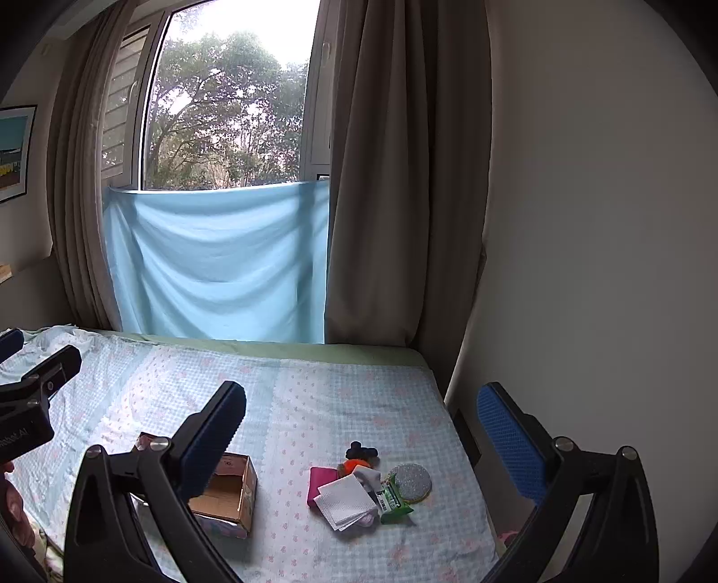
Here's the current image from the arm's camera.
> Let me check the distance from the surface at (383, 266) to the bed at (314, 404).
Approx. 19.9 inches
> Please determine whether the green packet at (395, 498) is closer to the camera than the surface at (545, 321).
Yep
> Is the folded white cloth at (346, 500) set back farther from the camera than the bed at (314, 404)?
Nope
